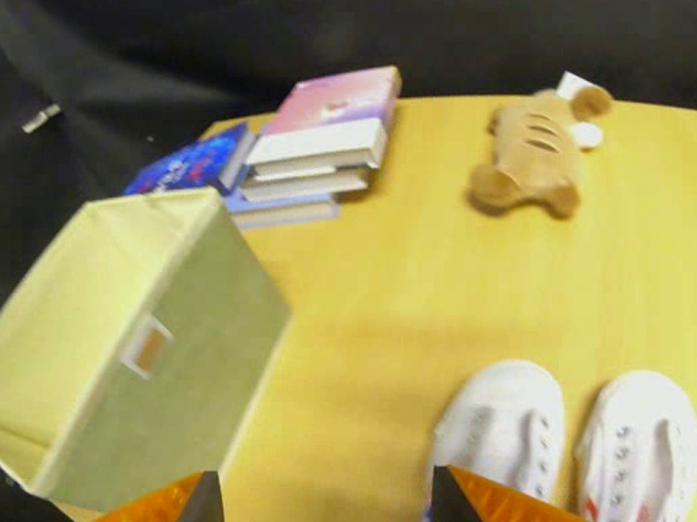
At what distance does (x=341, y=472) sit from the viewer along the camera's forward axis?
0.991 ft

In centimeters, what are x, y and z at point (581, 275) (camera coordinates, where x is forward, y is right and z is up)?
(36.0, 20.8, -1.0)

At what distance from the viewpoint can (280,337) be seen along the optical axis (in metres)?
0.41

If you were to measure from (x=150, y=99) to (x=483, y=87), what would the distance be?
0.72m

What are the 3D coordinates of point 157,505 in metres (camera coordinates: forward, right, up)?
(0.103, -0.056, -0.082)

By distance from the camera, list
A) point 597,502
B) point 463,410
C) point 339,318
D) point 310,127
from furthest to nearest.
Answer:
point 310,127 → point 339,318 → point 463,410 → point 597,502

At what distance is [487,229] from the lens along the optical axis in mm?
439

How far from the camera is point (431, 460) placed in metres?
0.29

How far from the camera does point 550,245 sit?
0.40 meters

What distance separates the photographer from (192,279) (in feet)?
0.99

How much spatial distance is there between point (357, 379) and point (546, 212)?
0.27 meters

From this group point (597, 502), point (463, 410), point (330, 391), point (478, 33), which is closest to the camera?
point (597, 502)

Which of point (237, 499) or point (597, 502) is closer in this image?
point (597, 502)

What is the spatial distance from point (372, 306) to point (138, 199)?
0.24 m

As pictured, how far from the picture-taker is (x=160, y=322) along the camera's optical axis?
272mm

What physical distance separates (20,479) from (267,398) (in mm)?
230

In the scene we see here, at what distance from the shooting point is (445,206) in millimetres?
486

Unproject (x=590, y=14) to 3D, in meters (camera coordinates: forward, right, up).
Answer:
(0.506, 0.376, 0.448)

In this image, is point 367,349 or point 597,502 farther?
point 367,349

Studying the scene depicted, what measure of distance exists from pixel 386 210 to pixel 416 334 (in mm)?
196

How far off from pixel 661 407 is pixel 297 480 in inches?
10.95

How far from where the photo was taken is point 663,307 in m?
0.30
